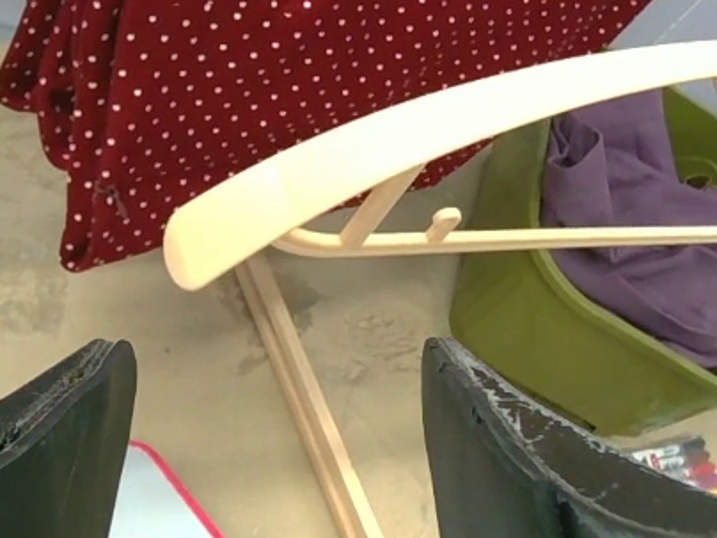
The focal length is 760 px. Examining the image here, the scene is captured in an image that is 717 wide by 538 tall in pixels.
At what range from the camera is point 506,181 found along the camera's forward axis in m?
0.765

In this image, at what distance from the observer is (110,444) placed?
12.9cm

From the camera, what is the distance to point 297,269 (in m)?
0.713

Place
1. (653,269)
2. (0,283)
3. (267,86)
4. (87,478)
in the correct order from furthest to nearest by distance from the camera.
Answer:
(653,269), (0,283), (267,86), (87,478)

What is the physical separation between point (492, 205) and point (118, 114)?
0.491 m

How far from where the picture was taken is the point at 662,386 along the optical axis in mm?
639

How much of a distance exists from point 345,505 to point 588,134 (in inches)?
15.58

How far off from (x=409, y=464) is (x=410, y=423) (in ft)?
0.123

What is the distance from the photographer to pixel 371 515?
60.8 cm

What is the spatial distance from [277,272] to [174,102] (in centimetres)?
33.8

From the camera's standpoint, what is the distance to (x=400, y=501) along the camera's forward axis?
64.6 centimetres

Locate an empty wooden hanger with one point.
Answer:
(547, 157)

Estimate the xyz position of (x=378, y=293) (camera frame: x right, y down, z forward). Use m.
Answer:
(0.018, 0.023, 0.744)

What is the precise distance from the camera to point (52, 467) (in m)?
0.100

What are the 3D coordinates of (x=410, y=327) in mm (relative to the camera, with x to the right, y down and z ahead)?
(49, 55, 742)

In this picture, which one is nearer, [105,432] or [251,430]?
[105,432]

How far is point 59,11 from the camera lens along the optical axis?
378mm
